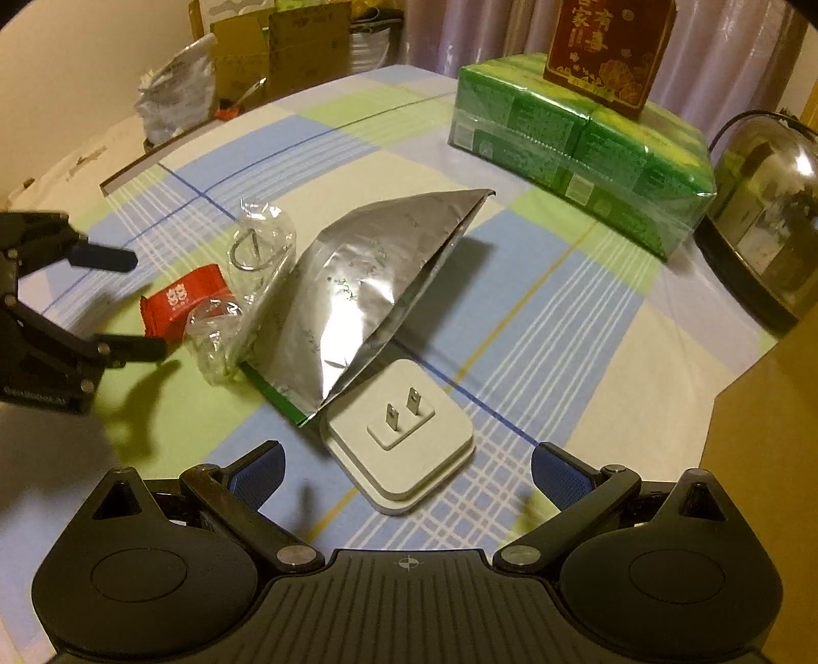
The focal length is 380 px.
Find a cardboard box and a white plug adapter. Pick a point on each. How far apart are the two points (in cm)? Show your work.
Cardboard box: at (597, 65), depth ≈ 24.5 cm
White plug adapter: at (396, 432), depth ≈ 16.4 cm
Gap across the image ≈ 35.2 cm
Depth gap = 24.5 - 16.4 = 8.1 cm
Distance = √(gap across the image² + depth gap²) = √(35.2² + 8.1²) = 36.1 cm
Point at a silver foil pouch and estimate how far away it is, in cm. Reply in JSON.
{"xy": [356, 282], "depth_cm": 18.4}
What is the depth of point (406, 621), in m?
0.04
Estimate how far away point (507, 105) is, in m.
0.28
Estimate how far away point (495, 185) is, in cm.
32.2
